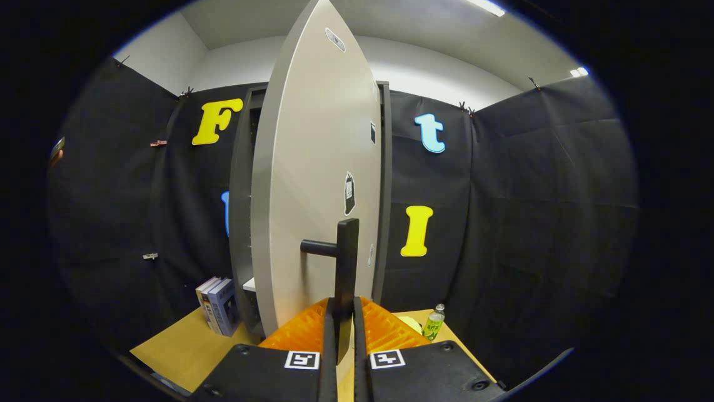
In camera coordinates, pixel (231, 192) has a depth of 40.1 centimetres.
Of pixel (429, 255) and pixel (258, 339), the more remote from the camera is pixel (429, 255).
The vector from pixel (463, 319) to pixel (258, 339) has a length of 104.3 centimetres.
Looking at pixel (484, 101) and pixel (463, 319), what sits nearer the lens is pixel (463, 319).
